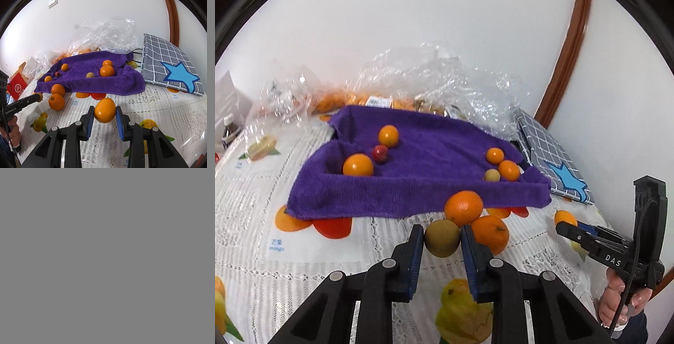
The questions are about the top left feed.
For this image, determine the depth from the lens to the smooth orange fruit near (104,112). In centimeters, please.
I'd estimate 10.4 cm.
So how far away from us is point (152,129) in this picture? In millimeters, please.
The depth is 64 mm.
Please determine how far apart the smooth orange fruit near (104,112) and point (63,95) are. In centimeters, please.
About 14.6 cm apart.
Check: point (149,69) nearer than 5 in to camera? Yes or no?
No
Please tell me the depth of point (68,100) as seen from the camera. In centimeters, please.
Around 19.2 cm.
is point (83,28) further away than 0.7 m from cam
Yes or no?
No
